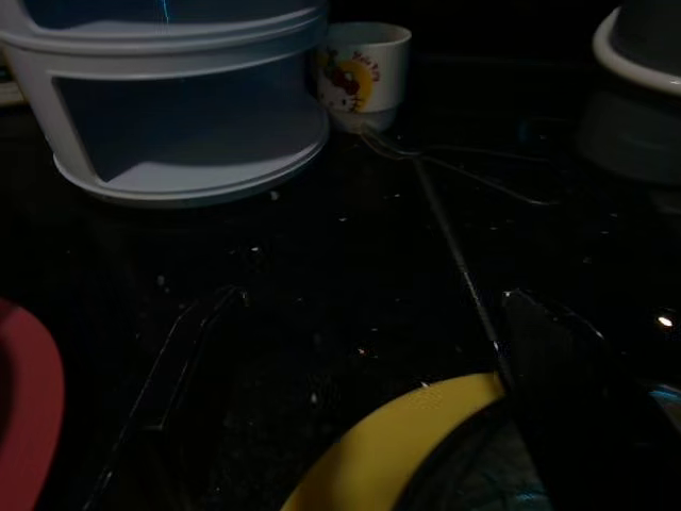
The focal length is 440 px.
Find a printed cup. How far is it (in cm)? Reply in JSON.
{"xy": [364, 69], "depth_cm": 35.8}
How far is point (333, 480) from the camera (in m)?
0.15
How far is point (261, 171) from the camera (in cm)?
31.7
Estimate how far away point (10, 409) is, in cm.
17.9
